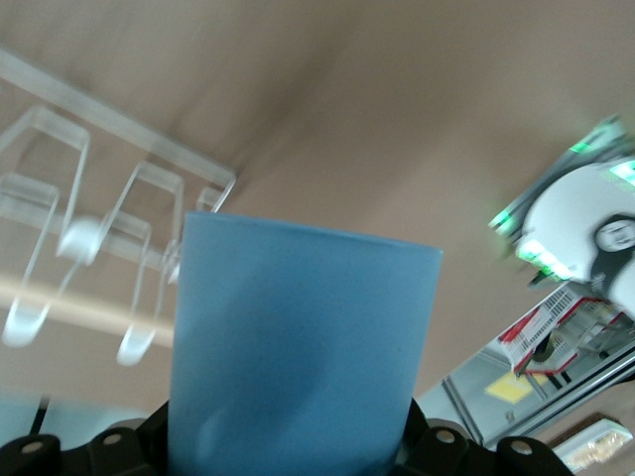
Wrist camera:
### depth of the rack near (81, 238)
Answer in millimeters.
242 mm

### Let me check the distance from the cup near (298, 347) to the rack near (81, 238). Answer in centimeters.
21.5 cm

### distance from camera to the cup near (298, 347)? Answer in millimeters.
87 mm

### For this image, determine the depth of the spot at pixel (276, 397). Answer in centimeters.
8.8 cm

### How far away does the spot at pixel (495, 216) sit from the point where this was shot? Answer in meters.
0.533 m

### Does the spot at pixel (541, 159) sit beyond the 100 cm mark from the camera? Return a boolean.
false

